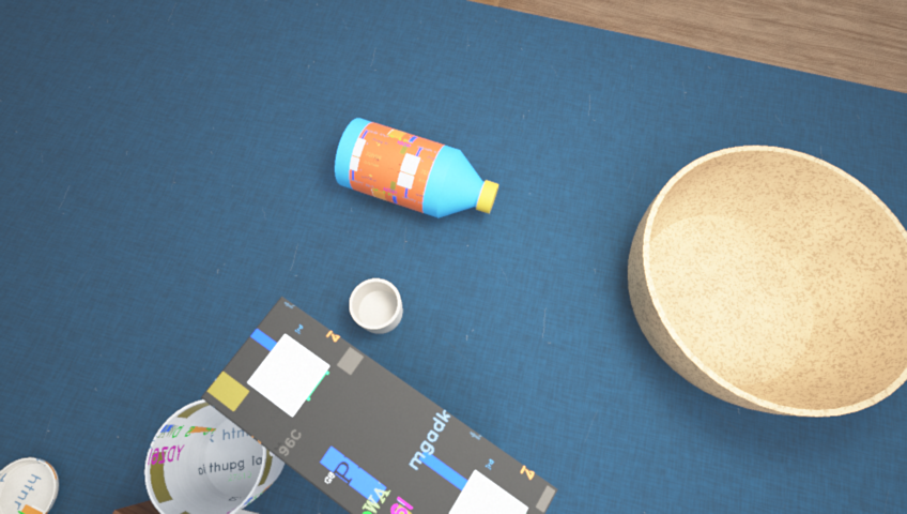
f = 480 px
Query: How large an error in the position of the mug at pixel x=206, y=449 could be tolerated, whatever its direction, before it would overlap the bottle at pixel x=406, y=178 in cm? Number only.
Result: 21.7
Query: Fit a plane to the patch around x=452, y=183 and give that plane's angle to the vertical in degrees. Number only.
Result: 49
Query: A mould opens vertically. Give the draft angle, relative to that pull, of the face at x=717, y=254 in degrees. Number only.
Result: 90
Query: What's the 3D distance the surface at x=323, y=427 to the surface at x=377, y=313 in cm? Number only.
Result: 25.5
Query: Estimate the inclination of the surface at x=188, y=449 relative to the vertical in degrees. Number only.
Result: 7
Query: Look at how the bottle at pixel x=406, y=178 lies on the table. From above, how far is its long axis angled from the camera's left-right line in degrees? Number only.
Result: 20
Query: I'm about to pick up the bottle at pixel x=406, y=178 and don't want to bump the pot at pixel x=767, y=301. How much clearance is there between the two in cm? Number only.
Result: 13.2
